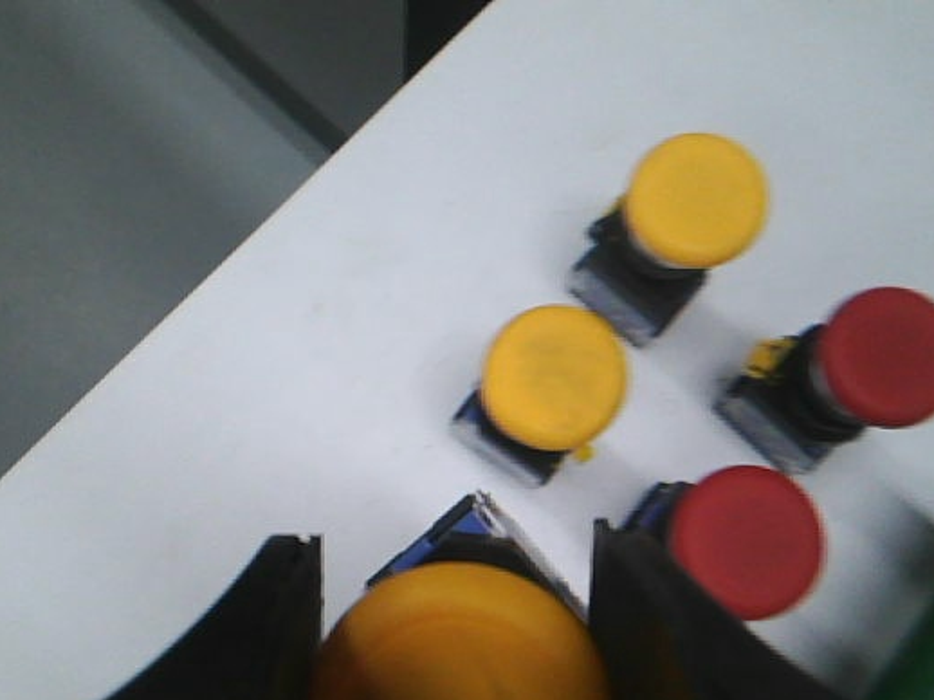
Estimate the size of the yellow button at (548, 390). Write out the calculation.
True span ≈ 3.8 cm
Endpoints: (522, 443), (588, 310)
Apparent span = √((588 − 522)² + (443 − 310)²) = 148 px
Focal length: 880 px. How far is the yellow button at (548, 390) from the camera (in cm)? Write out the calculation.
Depth = focal length × true span / apparent span = 880 × 3.8 / 148 = 22.6 cm
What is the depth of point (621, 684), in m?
0.110
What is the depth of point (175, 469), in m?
0.287
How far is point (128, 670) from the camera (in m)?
0.274
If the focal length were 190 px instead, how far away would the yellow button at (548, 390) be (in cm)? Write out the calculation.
Depth = focal length × true span / apparent span = 190 × 3.8 / 148 = 4.9 cm
